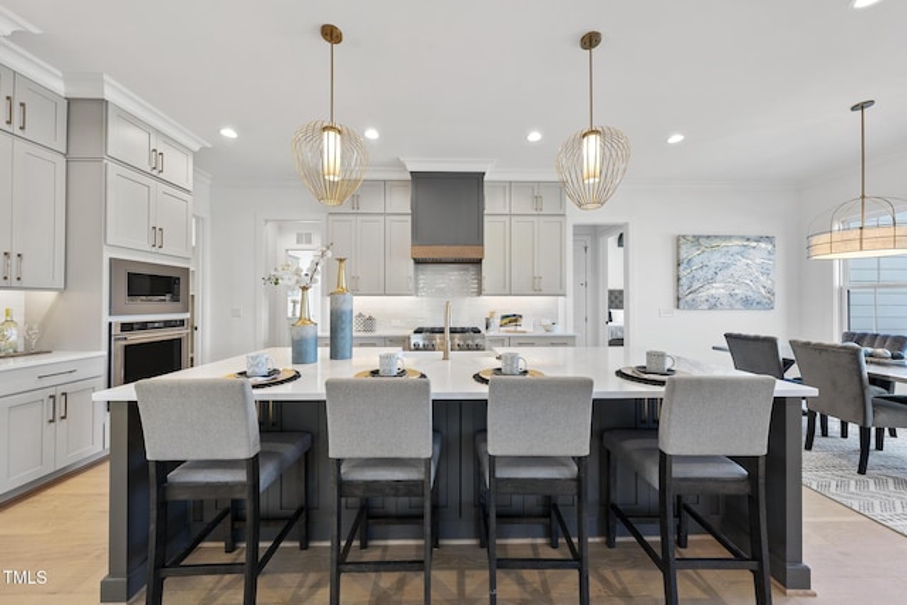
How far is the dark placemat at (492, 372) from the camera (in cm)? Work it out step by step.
Edge pixels: (475, 380), (540, 371)
Actual size ≈ 30.5 cm
Size in pixels = √((540 − 475)² + (380 − 371)²) = 66 px
Focal length ≈ 390 px
Distance from the camera = focal length × actual size ÷ size in pixels = 390 × 30.5 ÷ 66 = 180.2 cm
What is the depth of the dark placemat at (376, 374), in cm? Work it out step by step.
Edge pixels: (354, 374), (426, 374)
Actual size ≈ 33.1 cm
Size in pixels = 426 − 354 = 72 px
Distance from the camera = focal length × actual size ÷ size in pixels = 390 × 33.1 ÷ 72 = 179.3 cm
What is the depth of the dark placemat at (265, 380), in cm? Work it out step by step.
Edge pixels: (226, 376), (298, 371)
Actual size ≈ 31.6 cm
Size in pixels = √((298 − 226)² + (376 − 371)²) = 72 px
Distance from the camera = focal length × actual size ÷ size in pixels = 390 × 31.6 ÷ 72 = 171.2 cm
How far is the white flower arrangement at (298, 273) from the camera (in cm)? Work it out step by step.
Edge pixels: (263, 282), (331, 253)
Actual size ≈ 40.8 cm
Size in pixels = √((331 − 263)² + (282 − 253)²) = 74 px
Distance from the camera = focal length × actual size ÷ size in pixels = 390 × 40.8 ÷ 74 = 215.0 cm
